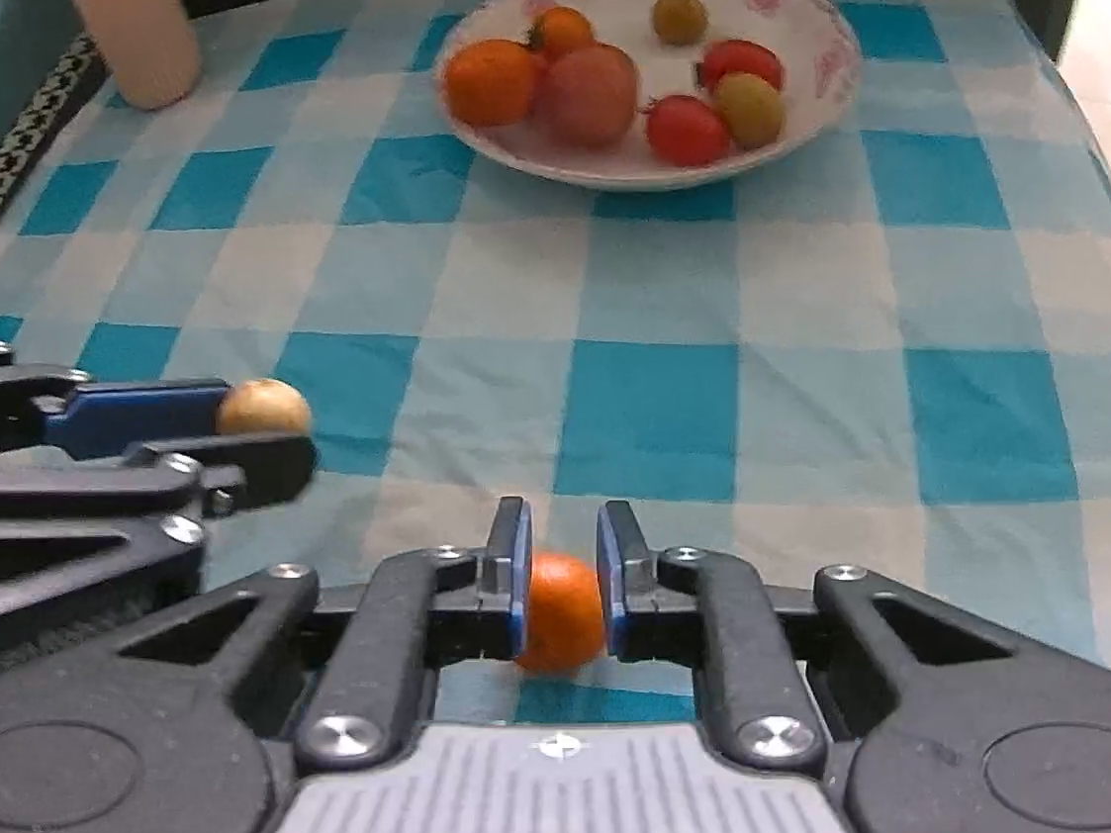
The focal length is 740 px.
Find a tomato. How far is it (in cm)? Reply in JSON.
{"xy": [732, 54], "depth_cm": 28.0}
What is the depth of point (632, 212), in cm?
28.2
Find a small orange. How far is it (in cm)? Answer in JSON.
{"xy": [491, 81], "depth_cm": 26.8}
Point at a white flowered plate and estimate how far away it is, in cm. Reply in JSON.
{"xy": [754, 1], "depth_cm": 32.4}
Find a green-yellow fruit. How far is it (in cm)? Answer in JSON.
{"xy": [749, 104], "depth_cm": 26.3}
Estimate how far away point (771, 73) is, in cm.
27.7
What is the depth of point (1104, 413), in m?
0.197
